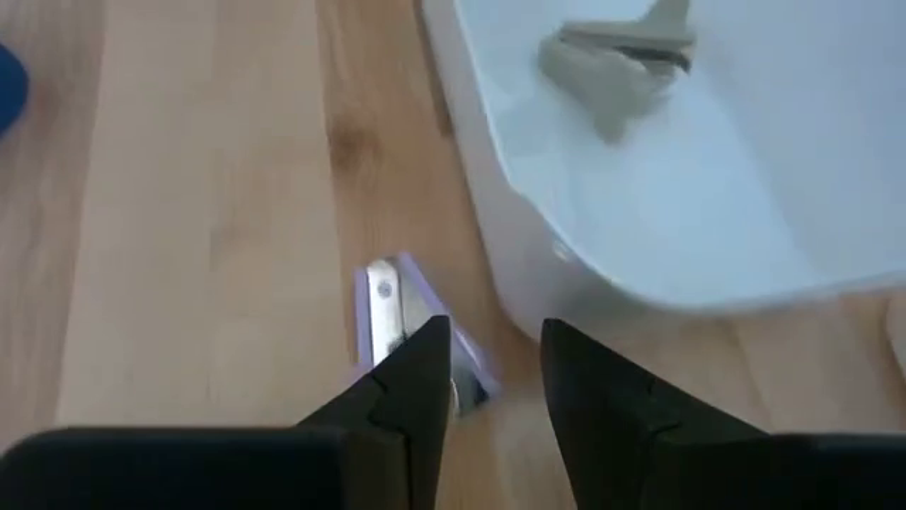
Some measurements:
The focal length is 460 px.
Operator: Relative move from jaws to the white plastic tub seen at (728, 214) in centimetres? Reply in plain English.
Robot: For the jaws to reach the white plastic tub, they need to travel 9.3 cm to the right, 1.1 cm up and 7.4 cm forward.
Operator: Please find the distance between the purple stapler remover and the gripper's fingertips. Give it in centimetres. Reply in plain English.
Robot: The gap from the gripper tips to the purple stapler remover is around 4.5 cm.
